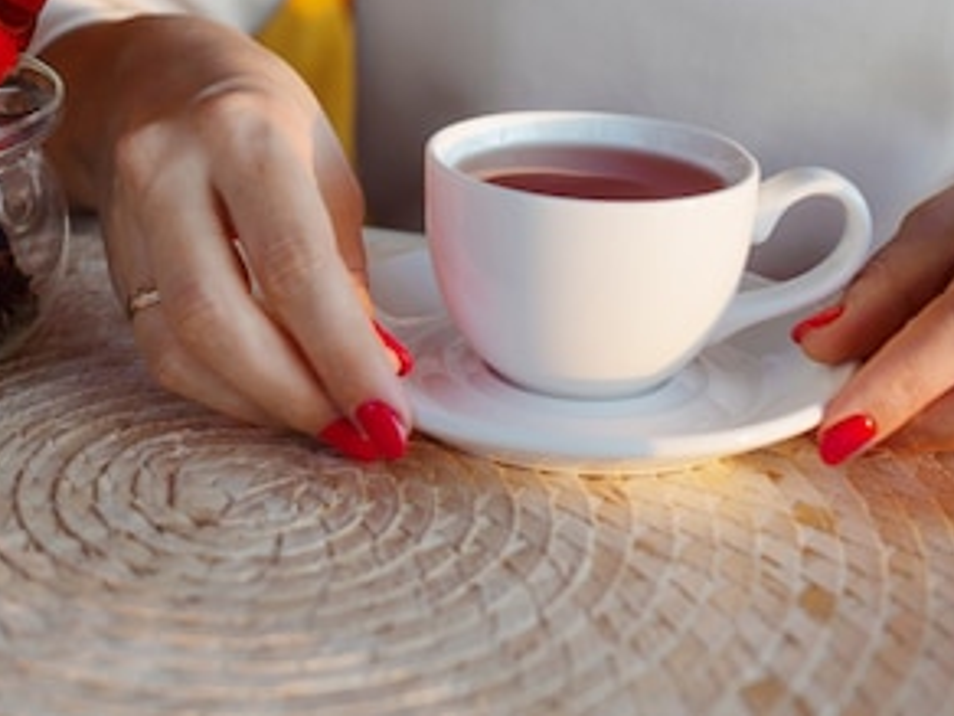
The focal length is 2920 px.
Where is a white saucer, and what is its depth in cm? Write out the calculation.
Position in the image: (599, 429)
Edge pixels: (416, 371), (815, 423)
Size in the image = sqrt((815 - 416)^2 + (423 - 371)^2) = 402 px
True size ≈ 10.8 cm
Depth = focal length * true size / size in the image = 2920 * 10.8 / 402 = 78.4 cm
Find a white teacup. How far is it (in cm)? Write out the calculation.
Position in the image: (612, 246)
Edge pixels: (426, 240), (867, 250)
Size in the image = sqrt((867 - 426)^2 + (250 - 240)^2) = 441 px
True size ≈ 11.6 cm
Depth = focal length * true size / size in the image = 2920 * 11.6 / 441 = 76.8 cm
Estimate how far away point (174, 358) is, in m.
0.795
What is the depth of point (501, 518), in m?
0.747
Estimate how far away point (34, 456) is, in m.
0.781
